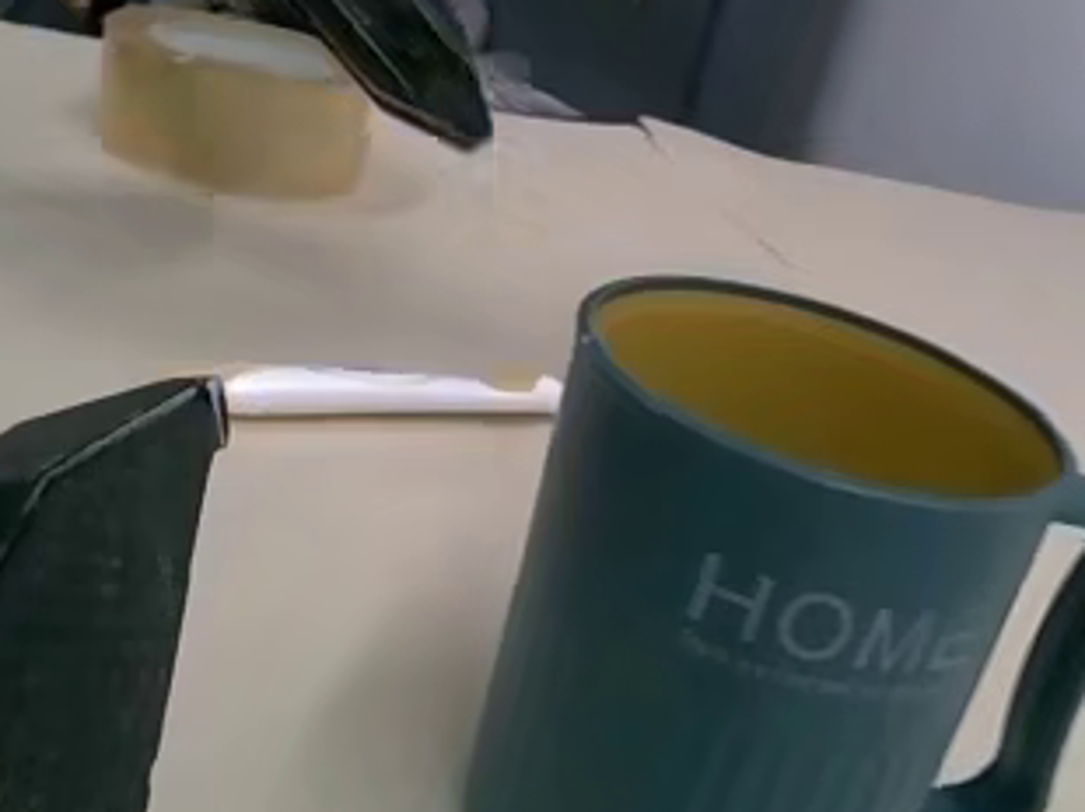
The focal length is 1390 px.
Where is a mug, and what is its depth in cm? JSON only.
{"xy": [796, 512], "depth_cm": 17.7}
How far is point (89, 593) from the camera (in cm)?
7.7
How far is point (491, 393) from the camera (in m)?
0.370
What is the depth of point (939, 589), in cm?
18.4
